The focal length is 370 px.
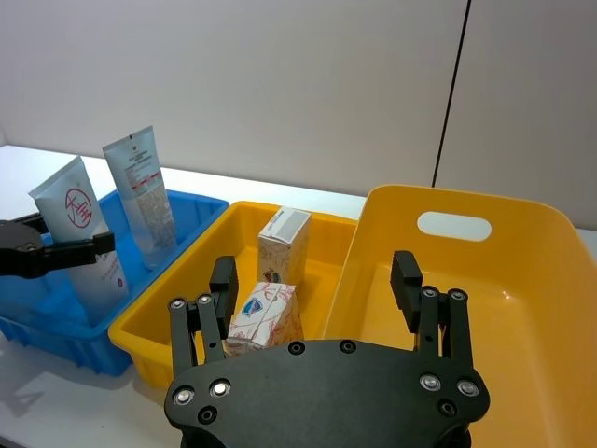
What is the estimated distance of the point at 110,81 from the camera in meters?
0.625

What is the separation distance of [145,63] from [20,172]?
34.2 centimetres

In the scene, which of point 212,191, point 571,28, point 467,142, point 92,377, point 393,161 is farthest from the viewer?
point 212,191

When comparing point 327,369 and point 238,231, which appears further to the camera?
point 238,231

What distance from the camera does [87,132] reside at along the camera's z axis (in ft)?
2.322

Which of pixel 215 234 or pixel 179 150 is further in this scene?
pixel 179 150

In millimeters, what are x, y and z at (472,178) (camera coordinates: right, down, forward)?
(263, -67, 559)

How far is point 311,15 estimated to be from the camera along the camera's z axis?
47.6 cm

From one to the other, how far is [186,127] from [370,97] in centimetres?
32.2

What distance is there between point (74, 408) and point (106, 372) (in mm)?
37

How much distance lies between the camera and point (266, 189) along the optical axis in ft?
2.110

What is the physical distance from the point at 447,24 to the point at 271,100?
0.259 m

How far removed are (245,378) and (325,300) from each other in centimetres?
32.4

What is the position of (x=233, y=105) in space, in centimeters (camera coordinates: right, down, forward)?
(-10.7, -18.9, 58.6)

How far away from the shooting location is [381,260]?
1.544 feet

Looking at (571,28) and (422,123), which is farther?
(422,123)

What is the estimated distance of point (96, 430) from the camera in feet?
1.020

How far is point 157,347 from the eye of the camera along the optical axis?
0.960 ft

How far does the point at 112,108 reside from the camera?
65.8 cm

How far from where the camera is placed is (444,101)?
1.641 feet

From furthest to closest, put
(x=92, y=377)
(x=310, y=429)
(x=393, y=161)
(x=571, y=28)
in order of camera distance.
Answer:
(x=393, y=161) > (x=571, y=28) > (x=92, y=377) > (x=310, y=429)

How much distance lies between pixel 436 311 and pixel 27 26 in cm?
77.9

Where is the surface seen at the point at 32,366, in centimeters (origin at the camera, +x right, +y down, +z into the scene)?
(-26.6, 14.2, 35.9)
